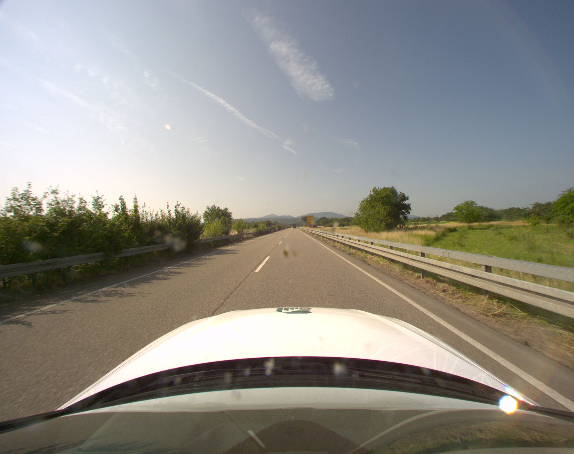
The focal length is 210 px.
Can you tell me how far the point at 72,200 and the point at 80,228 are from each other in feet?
4.25

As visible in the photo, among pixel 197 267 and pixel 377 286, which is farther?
pixel 197 267

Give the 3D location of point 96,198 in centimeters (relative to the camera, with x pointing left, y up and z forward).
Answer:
(730, 101, 807)

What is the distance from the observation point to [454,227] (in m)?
52.2

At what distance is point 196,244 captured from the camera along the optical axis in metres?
14.0

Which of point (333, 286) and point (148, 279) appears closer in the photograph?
point (333, 286)

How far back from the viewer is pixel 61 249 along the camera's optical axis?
20.9ft

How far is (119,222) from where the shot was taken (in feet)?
25.5

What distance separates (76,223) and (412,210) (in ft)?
193

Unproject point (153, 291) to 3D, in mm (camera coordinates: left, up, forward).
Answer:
(3366, -1582, 5242)

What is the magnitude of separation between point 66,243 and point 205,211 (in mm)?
75876

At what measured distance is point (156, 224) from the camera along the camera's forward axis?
10659 mm

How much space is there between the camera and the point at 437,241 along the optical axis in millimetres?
28090

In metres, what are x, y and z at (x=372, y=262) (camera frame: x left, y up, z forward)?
(-3.44, -1.55, 9.09)

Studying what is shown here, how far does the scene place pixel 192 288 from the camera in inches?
213

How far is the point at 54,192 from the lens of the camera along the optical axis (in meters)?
7.01

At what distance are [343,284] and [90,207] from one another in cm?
899

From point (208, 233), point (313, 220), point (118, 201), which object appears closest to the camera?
point (118, 201)

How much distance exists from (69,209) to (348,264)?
379 inches

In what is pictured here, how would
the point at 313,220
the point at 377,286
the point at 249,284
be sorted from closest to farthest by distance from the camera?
the point at 377,286
the point at 249,284
the point at 313,220

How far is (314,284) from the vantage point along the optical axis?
5.58 m

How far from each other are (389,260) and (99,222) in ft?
33.7

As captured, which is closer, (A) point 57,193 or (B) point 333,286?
(B) point 333,286
